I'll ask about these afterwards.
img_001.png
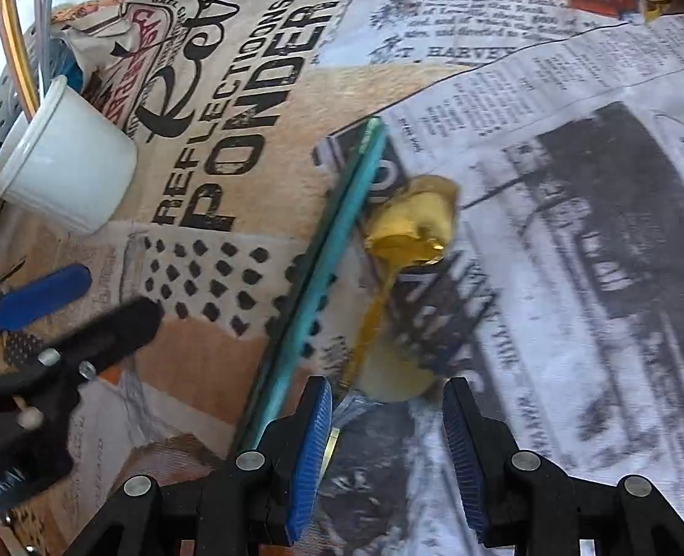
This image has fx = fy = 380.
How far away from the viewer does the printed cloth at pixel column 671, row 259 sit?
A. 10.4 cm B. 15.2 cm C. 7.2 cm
A. 10.4 cm
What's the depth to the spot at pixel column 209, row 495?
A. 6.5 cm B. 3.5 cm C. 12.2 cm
A. 6.5 cm
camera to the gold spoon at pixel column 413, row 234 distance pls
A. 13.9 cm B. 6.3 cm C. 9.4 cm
A. 13.9 cm
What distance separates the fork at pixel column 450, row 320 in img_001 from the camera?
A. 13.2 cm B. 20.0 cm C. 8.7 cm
A. 13.2 cm
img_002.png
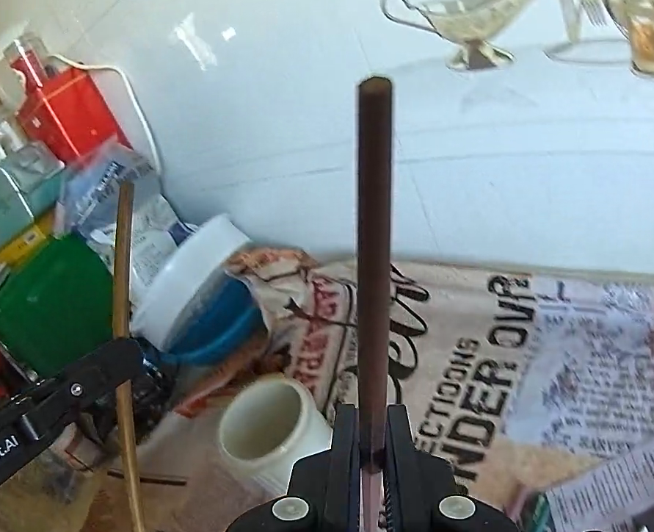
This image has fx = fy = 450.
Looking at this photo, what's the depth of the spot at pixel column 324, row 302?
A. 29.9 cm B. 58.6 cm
B. 58.6 cm
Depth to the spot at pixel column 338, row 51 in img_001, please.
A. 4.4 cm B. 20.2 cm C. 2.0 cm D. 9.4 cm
B. 20.2 cm
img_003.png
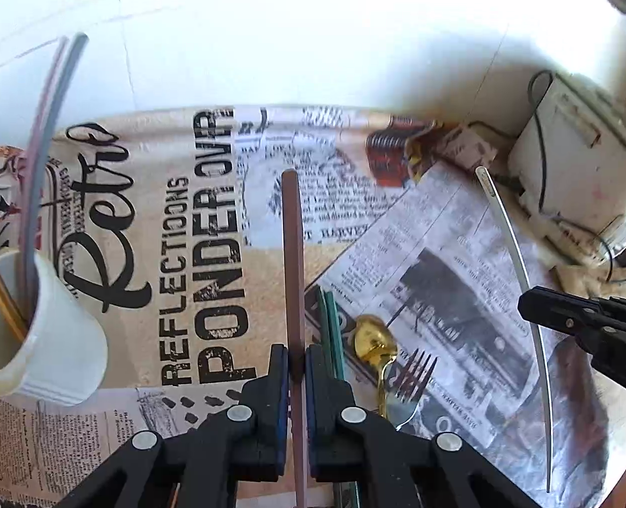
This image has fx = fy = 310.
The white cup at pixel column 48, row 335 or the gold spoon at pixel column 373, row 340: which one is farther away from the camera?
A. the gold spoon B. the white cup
A. the gold spoon
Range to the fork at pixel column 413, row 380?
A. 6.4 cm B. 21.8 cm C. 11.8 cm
B. 21.8 cm
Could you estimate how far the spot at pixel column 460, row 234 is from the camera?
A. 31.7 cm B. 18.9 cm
A. 31.7 cm
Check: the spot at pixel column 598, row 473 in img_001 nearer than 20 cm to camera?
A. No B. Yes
B. Yes
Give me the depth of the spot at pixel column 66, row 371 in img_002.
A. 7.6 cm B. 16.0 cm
B. 16.0 cm
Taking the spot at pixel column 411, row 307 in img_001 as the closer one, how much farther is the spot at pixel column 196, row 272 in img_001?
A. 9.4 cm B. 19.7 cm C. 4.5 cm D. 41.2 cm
C. 4.5 cm
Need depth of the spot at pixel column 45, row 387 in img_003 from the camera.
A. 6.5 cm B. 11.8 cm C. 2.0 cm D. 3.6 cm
B. 11.8 cm
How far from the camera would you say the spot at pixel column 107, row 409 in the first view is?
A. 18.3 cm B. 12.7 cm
A. 18.3 cm
